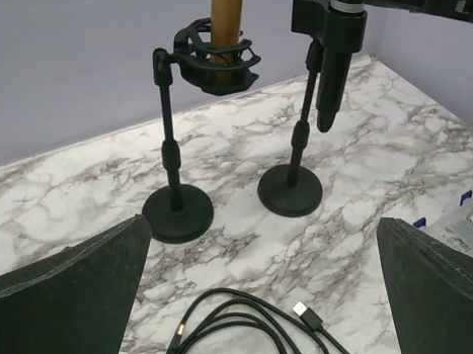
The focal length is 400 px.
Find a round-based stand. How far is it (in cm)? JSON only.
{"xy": [296, 201], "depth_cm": 64.9}
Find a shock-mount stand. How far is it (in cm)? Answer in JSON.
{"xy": [179, 211], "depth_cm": 60.7}
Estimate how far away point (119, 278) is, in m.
0.122
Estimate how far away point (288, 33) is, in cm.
84.2
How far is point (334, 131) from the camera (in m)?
0.804
